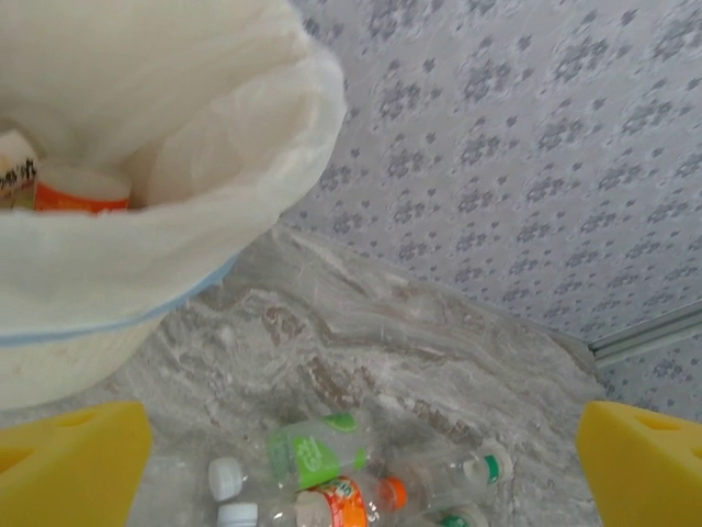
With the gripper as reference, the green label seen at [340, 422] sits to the left.
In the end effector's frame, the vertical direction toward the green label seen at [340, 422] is down.
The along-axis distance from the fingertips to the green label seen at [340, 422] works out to 9.7 inches.
